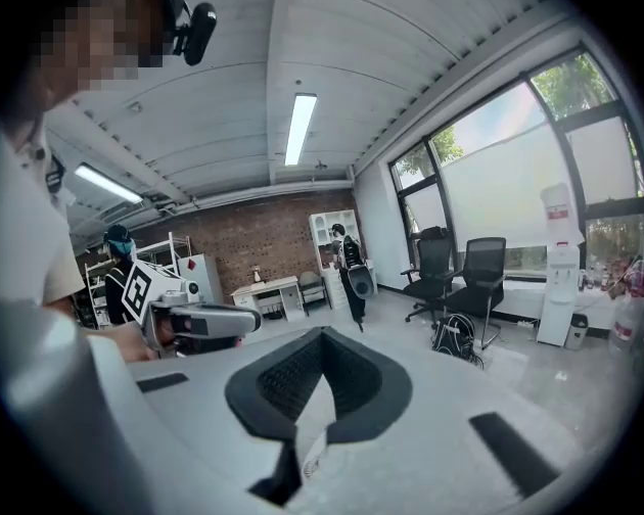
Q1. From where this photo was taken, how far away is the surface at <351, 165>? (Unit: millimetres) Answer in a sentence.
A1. From the viewpoint of this photo, the surface at <351, 165> is 3127 mm away.

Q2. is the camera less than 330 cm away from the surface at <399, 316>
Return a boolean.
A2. true

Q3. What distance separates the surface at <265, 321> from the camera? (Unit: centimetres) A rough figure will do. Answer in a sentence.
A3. From the lens, the surface at <265, 321> is about 284 cm away.

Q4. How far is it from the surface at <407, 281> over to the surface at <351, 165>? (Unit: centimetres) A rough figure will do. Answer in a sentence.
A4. Measured point to point, the surface at <407, 281> and the surface at <351, 165> are 275 cm apart.

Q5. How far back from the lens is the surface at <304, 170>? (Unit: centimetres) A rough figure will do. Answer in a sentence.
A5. The surface at <304, 170> sits 298 cm from the camera.

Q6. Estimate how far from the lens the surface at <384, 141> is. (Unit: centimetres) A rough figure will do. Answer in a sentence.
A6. The distance between the lens and the surface at <384, 141> is 210 cm.

